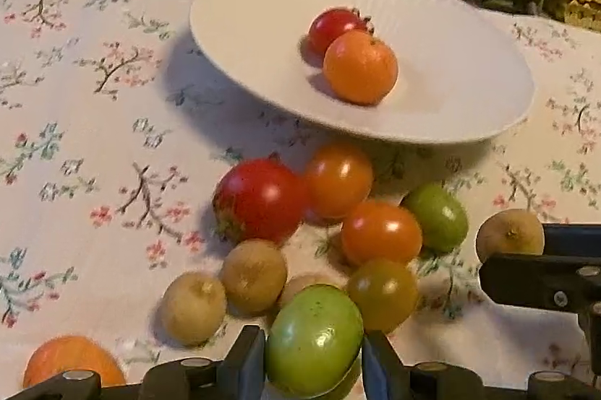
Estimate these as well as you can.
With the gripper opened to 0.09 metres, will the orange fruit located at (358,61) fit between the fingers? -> Yes
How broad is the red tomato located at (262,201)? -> 0.039 metres
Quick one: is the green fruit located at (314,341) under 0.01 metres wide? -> No
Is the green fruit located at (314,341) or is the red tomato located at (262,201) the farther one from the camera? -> The red tomato
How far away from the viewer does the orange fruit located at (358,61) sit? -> 0.285 metres
